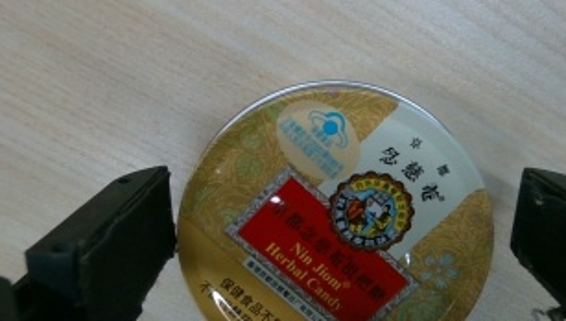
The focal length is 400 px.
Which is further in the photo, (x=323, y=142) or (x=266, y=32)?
(x=266, y=32)

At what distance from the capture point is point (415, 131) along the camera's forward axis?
81 millimetres

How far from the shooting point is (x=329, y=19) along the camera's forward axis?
101 mm

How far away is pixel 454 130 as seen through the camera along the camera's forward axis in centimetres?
10.4

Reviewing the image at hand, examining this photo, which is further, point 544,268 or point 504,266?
point 504,266

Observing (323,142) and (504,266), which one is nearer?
(323,142)

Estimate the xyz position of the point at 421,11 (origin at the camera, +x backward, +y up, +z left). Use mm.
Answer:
(-98, 37, -35)

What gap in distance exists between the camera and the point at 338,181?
83 mm

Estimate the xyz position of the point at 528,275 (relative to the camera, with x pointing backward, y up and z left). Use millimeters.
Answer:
(-111, -33, -71)

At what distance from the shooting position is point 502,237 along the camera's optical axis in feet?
0.36

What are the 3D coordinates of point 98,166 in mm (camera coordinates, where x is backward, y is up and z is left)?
(-115, -2, 51)

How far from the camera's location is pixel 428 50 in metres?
0.10

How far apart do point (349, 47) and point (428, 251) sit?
0.05 m

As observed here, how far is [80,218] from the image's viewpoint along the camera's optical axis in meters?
0.07

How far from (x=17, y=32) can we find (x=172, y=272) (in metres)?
0.08

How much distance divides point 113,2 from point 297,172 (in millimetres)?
69

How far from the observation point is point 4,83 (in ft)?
0.37

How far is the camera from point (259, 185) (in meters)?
0.07

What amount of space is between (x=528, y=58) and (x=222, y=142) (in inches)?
3.19

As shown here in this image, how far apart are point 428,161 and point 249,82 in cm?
5.0

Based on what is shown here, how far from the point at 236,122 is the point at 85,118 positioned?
5.9cm
